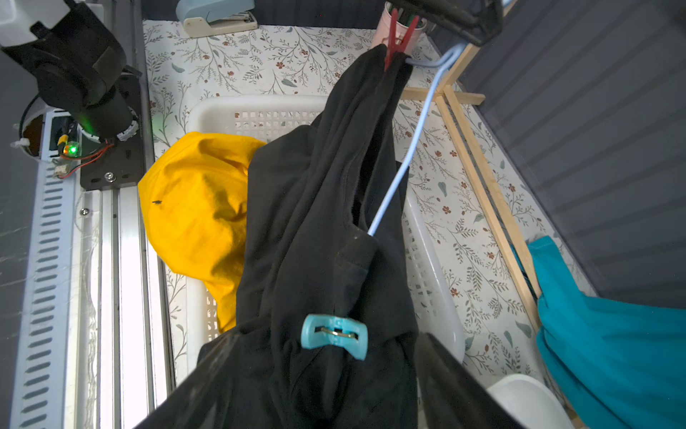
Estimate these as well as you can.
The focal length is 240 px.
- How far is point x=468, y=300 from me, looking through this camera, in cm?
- 39.6 centimetres, roughly.
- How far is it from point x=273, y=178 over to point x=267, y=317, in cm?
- I get 13.8 centimetres.
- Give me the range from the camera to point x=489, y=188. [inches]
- The depth is 17.8 inches.
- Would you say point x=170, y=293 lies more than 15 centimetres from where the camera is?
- Yep
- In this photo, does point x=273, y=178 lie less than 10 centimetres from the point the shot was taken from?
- Nope
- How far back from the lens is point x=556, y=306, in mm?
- It's roughly 351 millimetres from the lens.
